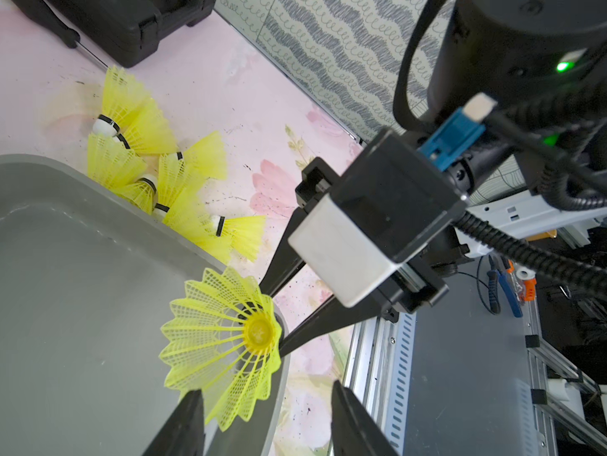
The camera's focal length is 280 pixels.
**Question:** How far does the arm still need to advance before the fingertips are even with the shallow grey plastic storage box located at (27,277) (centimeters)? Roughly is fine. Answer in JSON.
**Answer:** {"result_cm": 17}

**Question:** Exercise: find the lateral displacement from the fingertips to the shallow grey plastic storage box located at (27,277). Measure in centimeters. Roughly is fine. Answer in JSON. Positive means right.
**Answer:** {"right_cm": -24}

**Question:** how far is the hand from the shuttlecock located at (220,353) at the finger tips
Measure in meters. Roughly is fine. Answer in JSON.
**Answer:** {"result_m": 0.06}

